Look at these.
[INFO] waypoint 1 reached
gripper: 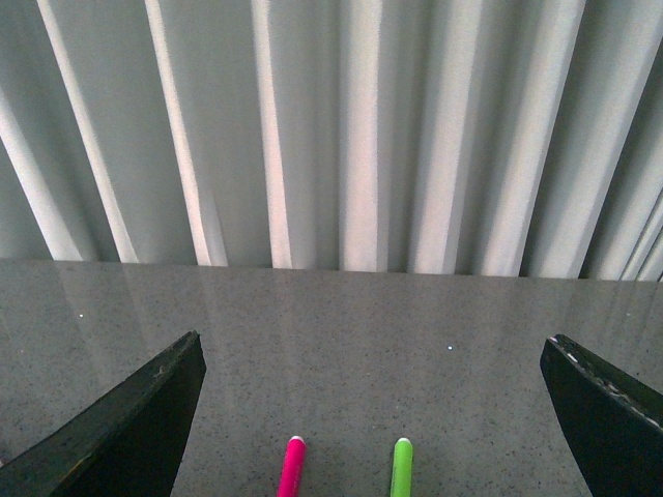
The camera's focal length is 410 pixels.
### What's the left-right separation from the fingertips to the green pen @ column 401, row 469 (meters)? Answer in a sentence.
The side-to-side move that centers the gripper on the green pen @ column 401, row 469 is 0.051 m to the right.

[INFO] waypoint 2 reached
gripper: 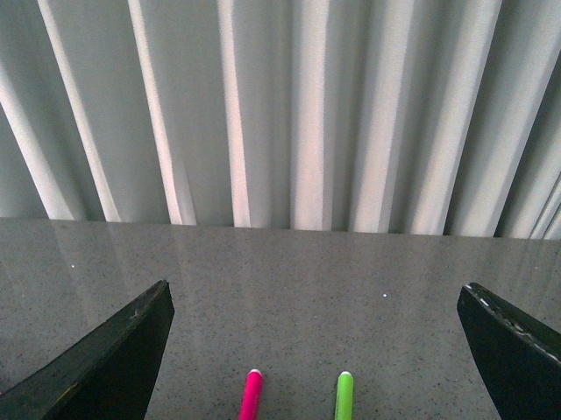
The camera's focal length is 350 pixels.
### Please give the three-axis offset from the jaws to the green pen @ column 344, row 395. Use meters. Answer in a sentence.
To touch the green pen @ column 344, row 395, the robot must shift its gripper 0.055 m to the right, 0.262 m down and 0.135 m forward.

